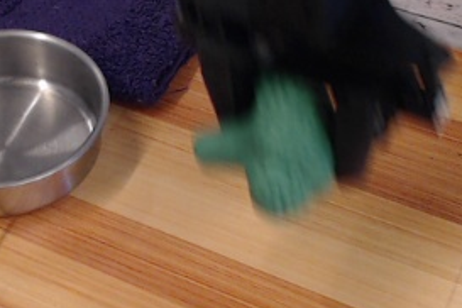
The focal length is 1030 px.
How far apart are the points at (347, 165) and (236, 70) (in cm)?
5.3
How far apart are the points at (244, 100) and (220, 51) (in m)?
0.035
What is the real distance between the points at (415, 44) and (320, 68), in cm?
3.6
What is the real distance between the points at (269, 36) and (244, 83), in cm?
4.5
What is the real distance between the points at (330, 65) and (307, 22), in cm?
2.8
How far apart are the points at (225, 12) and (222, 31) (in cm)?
1.3
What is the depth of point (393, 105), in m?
0.349
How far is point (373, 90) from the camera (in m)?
0.341
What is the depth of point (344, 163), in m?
0.374
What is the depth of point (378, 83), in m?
0.342
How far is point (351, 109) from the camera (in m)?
0.347
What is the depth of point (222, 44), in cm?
36.8
